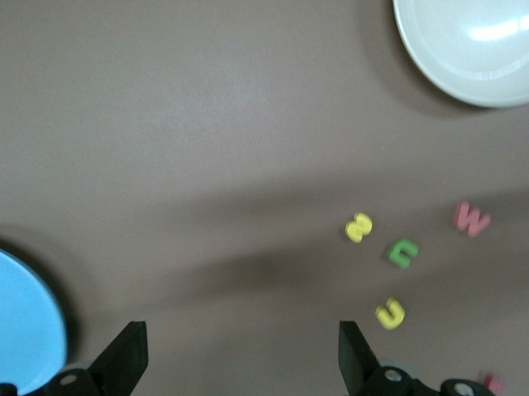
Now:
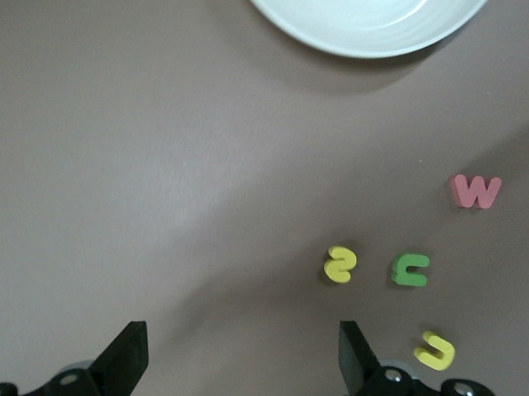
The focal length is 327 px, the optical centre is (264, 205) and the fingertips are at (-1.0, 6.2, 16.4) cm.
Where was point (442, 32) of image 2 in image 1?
[506, 101]
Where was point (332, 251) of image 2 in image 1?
[358, 215]
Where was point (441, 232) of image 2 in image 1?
[434, 236]
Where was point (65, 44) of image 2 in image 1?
out of view
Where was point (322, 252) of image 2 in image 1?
[349, 214]
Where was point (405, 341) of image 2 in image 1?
[375, 299]
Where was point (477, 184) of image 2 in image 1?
[474, 213]
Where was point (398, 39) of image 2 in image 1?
[474, 92]
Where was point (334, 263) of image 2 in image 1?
[354, 225]
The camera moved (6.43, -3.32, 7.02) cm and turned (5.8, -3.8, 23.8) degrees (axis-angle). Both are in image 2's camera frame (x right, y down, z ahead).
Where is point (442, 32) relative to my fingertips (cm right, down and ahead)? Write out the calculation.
Same point in image 1: (506, 101)
Lens distortion: small
With the camera's turn undone = (506, 101) rotated by (-5.8, 3.8, -23.8) degrees = (472, 39)
Shift in x = 472 - 442 = 30 px
Pixels from centre = 472 - 264 = 208 px
Depth = (focal length * move right - pixels from centre * move ahead) / shift = (327 * 6.43 - 208 * 7.02) / 30 = (2102.61 - 1460.16) / 30 = 642.45 / 30 = 21.4 cm
Right of the camera ≈ 11.9 cm
Down from the camera ≈ -11.5 cm
Offset = (right, down, depth) - fingertips = (11.9, -11.5, 21.4) - (-1.0, 6.2, 16.4) = (12.9, -17.7, 5.0) cm
Between the fingers? no
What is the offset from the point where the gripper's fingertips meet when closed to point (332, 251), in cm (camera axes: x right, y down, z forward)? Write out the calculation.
Same point in image 1: (358, 215)
Lens distortion: small
With the camera's turn undone = (358, 215) rotated by (-5.8, 3.8, -23.8) degrees = (384, 204)
Shift in x = 384 - 332 = 52 px
Pixels from centre = 384 - 264 = 120 px
Depth = (focal length * move right - pixels from centre * move ahead) / shift = (327 * 6.43 - 120 * 7.02) / 52 = (2102.61 - 842.4) / 52 = 1260.21 / 52 = 24.2 cm
Right of the camera = (x - centre x) * depth / focal length = (332 - 264) * 24.2 / 327 = 5.0 cm
Down from the camera = (y - centre y) * depth / focal length = (251 - 205) * 24.2 / 327 = 3.4 cm
Offset = (right, down, depth) - fingertips = (5.0, 3.4, 24.2) - (-1.0, 6.2, 16.4) = (6.0, -2.8, 7.8) cm
Between the fingers? no
